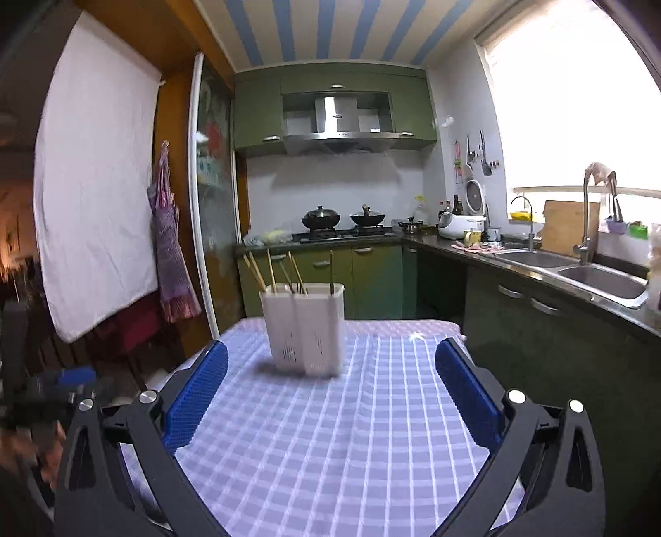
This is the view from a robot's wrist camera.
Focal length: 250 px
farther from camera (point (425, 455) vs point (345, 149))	point (345, 149)
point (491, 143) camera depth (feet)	4.3
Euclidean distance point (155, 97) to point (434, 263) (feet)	6.8
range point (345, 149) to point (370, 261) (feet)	3.5
